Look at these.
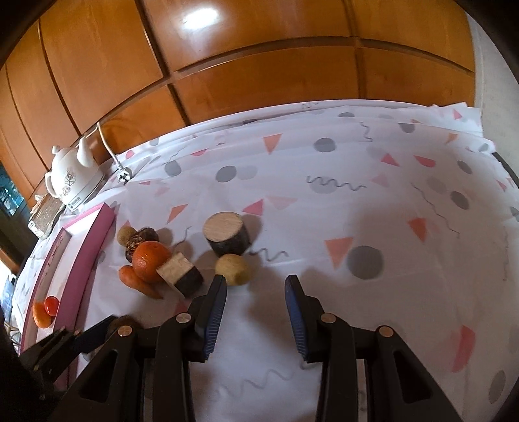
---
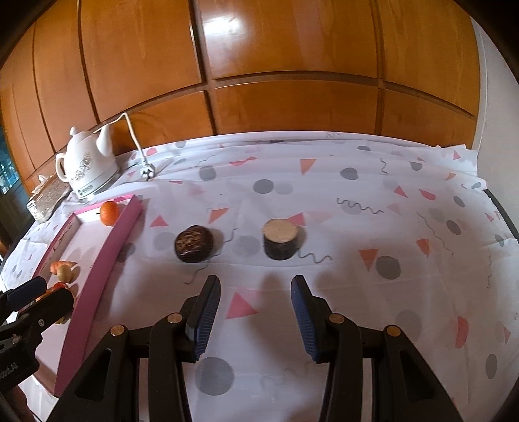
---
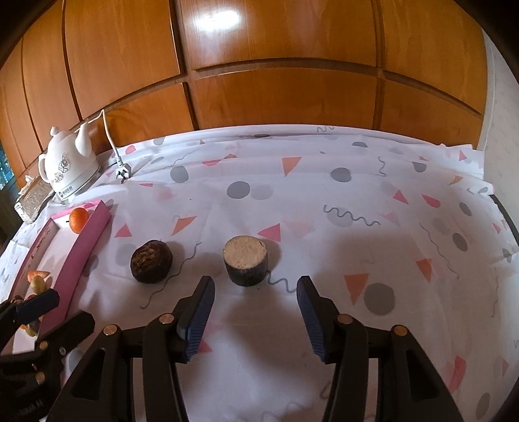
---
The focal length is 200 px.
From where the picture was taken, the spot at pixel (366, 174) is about twenty-four centimetres away.
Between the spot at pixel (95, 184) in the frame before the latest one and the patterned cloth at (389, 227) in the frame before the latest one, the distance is fifty-nine centimetres.
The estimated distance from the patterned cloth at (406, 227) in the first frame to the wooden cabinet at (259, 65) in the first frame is thirty-six centimetres.
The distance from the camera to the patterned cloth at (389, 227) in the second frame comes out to twenty centimetres.
